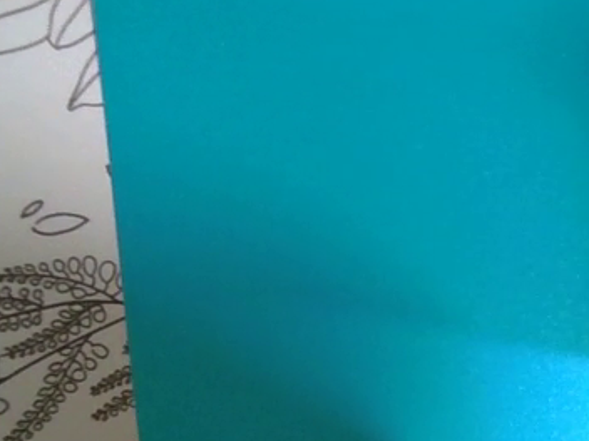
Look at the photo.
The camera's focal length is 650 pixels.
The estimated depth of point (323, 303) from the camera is 9 centimeters.
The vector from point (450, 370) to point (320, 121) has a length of 4 centimeters.
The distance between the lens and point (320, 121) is 9 centimeters.
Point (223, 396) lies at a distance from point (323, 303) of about 2 centimeters.
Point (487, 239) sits 9 centimeters from the camera.
